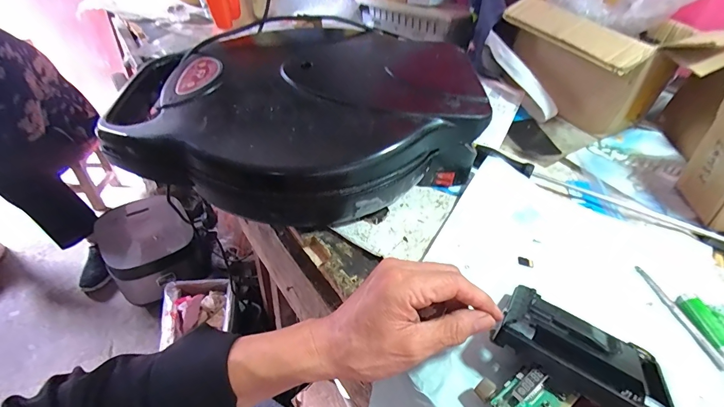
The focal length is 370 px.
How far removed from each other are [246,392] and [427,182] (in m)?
0.301

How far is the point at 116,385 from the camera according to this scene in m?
0.278

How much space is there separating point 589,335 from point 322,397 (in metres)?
0.726

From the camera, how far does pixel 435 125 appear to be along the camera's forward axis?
37.2 centimetres

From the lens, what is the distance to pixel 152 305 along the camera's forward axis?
110.1cm

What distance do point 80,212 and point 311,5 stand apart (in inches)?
42.36

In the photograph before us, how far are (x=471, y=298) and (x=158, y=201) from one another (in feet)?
3.869

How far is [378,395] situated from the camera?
1.032ft

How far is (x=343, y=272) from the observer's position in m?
0.361

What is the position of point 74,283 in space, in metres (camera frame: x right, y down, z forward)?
(-0.923, 0.255, 1.175)

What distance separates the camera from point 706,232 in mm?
415

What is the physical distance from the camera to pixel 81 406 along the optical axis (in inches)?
10.43

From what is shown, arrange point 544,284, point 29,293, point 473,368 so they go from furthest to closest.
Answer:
point 29,293 > point 544,284 > point 473,368

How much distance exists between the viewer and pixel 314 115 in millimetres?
371

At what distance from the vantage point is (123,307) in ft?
3.775

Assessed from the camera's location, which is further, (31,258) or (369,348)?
(31,258)

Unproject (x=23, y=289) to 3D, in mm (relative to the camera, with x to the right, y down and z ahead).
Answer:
(-1018, 258, 1101)

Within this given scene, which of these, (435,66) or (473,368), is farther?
(435,66)

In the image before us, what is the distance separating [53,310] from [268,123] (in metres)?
1.161

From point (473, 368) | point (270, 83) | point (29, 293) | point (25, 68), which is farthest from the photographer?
point (29, 293)

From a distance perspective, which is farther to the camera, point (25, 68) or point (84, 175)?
point (84, 175)

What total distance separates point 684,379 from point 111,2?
1274mm

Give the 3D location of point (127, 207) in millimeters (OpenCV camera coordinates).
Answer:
(-740, 12, 1157)
